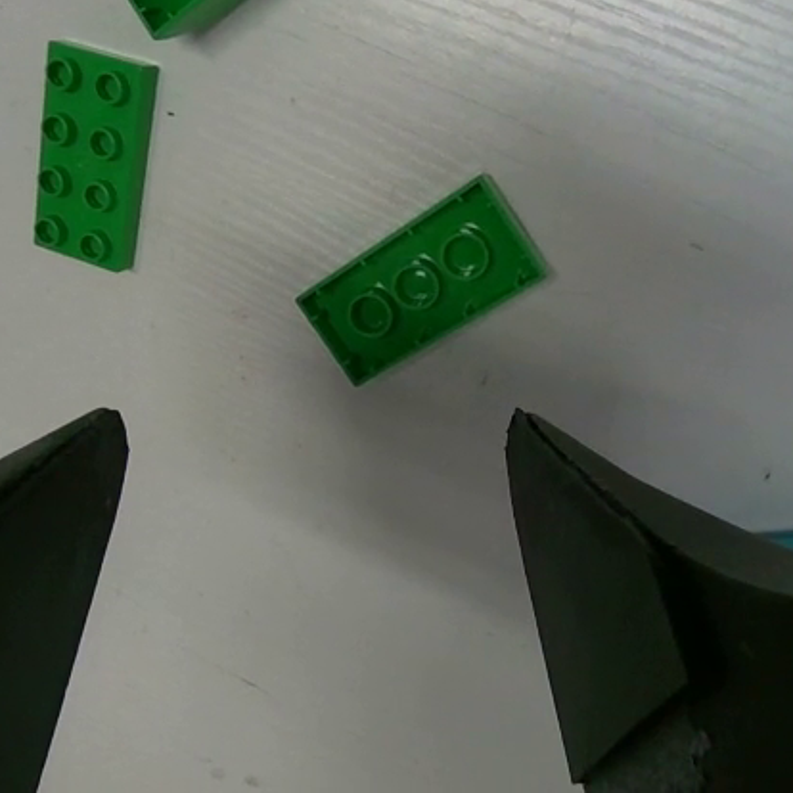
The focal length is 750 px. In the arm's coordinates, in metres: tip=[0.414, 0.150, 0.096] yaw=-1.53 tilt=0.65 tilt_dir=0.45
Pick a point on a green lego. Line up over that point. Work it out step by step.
Green lego: at (424, 278)
Going straight down, the gripper lands at: (397, 331)
Error right in the image ≈ 0.007 m
Error up in the image ≈ 0.016 m
Image right, in the arm's axes = (cos(yaw), sin(yaw)) = (cos(-1.53), sin(-1.53)) = (0.041, -0.999)
Image up, in the arm's axes = (-sin(yaw), cos(yaw)) = (0.999, 0.041)
Move = error right * image right + error up * image up = 0.007 * (0.041, -0.999) + 0.016 * (0.999, 0.041) = (0.016, -0.006) m
New position = tip + move = (0.414, 0.150) + (0.016, -0.006) = (0.430, 0.144) m
Distance to move = sqrt(0.016^2 + (-0.006)^2) = 0.017 m
Lined up already (within 0.02 m)? 0.017 < 0.02, so yes
